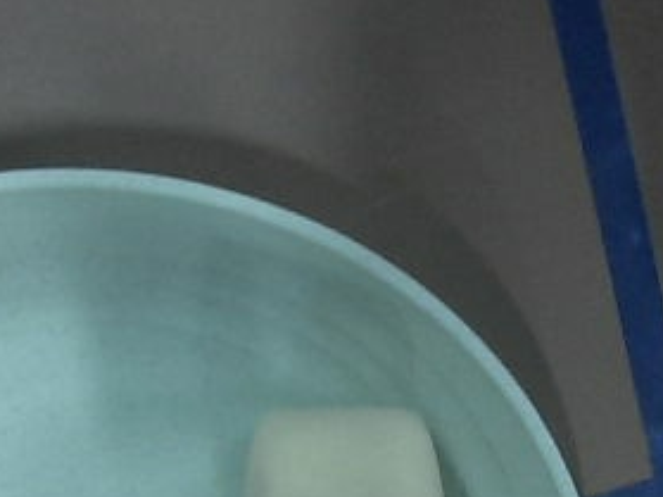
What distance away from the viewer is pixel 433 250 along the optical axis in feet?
0.733

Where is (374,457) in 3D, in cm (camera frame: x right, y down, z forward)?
(0.8, 3.8, 19.7)

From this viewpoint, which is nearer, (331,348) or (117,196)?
(117,196)

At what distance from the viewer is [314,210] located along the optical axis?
0.221 m

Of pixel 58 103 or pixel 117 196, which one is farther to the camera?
pixel 58 103

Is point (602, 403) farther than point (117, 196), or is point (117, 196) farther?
point (602, 403)

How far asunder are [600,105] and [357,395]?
7.6cm

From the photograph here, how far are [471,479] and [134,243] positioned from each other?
8.1 centimetres

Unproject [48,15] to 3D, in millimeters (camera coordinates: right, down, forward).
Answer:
(-52, -43, 212)

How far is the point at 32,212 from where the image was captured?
0.196 m

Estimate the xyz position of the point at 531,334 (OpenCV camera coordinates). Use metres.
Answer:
(0.042, 0.018, 0.227)

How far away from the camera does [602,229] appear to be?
0.225 meters

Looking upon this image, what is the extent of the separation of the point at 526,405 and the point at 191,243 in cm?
6.9

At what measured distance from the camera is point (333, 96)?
218mm

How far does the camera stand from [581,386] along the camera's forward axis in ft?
0.754

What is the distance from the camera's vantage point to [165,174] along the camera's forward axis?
217 mm

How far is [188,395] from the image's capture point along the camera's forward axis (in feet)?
0.720

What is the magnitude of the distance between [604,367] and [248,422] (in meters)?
0.076

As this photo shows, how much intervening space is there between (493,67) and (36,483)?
12.3cm

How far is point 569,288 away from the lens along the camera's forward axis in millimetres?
227

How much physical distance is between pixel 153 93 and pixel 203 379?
0.184ft
